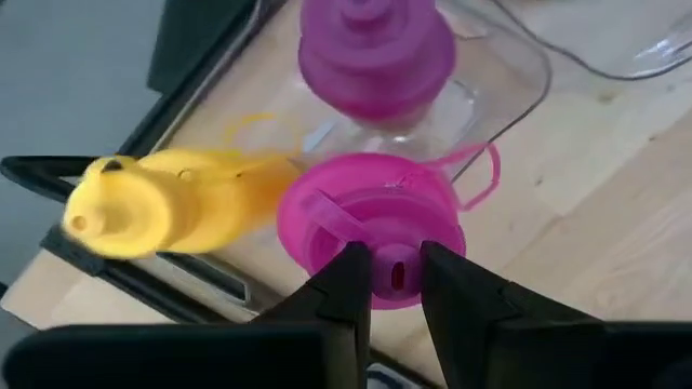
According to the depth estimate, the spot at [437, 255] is 9.1 centimetres from the camera.
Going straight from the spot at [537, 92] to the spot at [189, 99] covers 32.4 centimetres.
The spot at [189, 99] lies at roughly 34.1 centimetres from the camera.
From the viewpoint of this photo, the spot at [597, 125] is 30.4 centimetres away.
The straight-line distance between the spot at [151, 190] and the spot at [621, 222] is 37.0 centimetres.
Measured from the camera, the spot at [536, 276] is 32.7 centimetres away.
